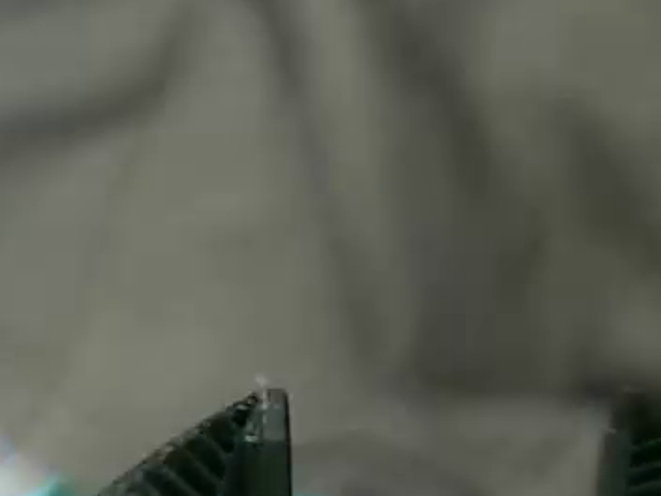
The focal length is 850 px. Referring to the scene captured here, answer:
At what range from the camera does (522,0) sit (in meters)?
0.164

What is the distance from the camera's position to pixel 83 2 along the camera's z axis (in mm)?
169

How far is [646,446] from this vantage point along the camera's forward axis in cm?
11.2

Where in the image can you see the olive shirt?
(367, 134)

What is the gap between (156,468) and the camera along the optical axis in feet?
0.354
